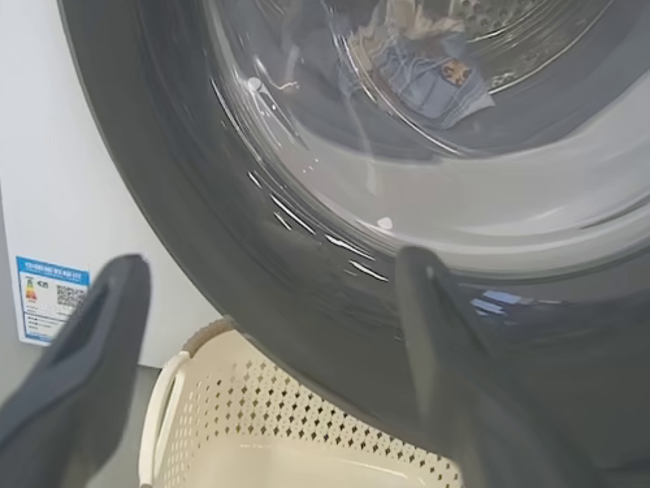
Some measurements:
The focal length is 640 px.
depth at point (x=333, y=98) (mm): 446
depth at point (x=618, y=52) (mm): 406
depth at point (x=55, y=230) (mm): 499
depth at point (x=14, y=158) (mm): 455
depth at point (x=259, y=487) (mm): 570
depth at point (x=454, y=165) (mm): 463
